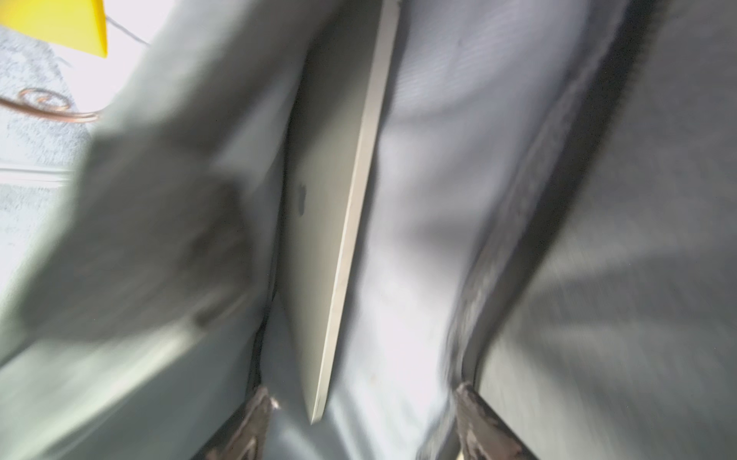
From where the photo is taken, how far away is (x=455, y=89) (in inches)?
3.39

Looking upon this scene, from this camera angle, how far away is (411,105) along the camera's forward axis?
9.9cm

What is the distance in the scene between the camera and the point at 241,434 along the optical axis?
71mm

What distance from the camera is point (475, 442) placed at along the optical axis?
0.251 ft

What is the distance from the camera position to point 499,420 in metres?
0.072

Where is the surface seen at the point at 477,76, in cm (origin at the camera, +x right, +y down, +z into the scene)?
(3.5, -4.7, 8.0)

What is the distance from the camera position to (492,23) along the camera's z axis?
0.075 m

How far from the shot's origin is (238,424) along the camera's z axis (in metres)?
0.073

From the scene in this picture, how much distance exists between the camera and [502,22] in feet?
0.239

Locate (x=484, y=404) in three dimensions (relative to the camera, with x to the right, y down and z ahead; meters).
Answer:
(0.037, 0.047, 0.079)

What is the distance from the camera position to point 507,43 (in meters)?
0.073
